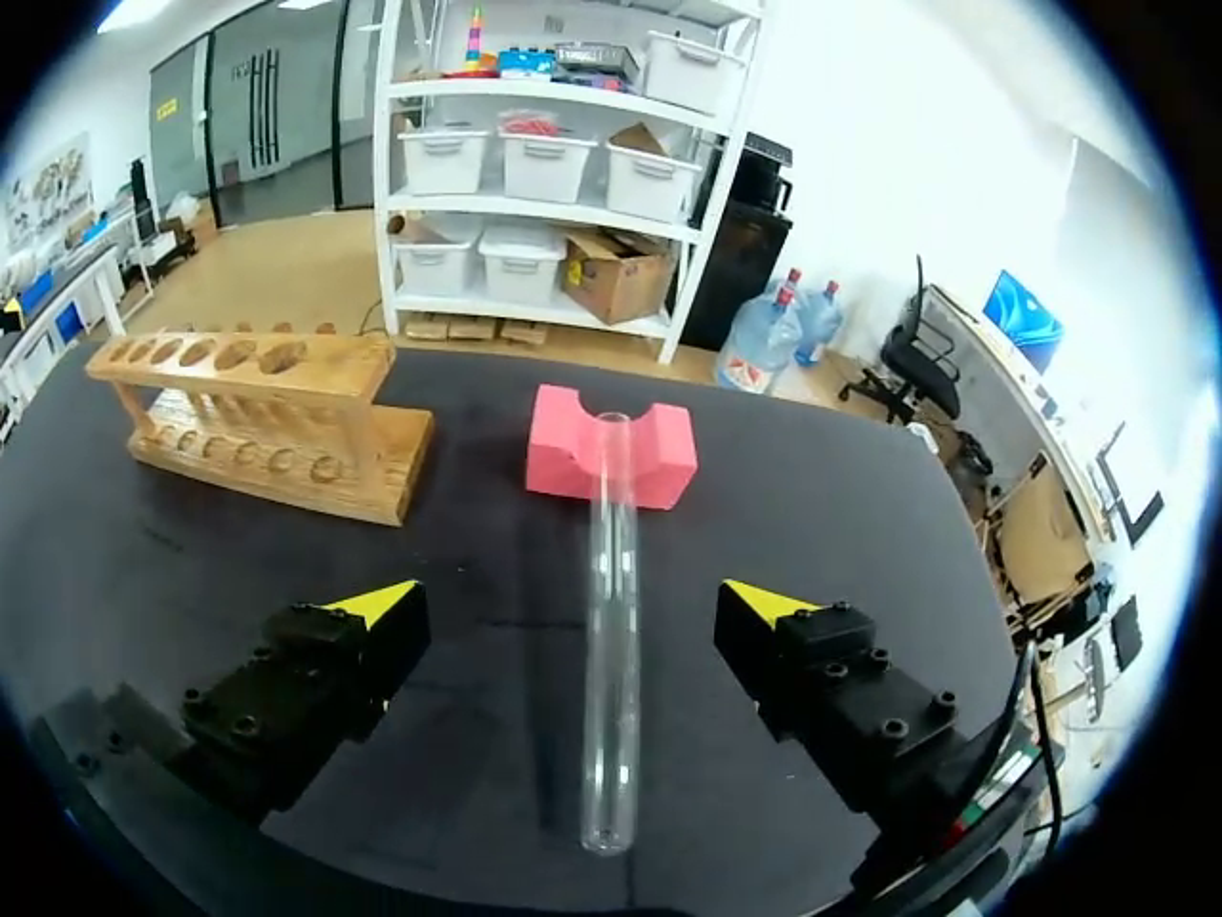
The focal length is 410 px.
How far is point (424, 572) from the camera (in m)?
0.17
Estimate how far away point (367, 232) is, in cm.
217.3
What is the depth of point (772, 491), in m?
0.24
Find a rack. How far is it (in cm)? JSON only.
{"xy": [258, 411], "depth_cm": 15.8}
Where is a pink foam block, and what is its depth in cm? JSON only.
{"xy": [564, 449], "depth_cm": 18.6}
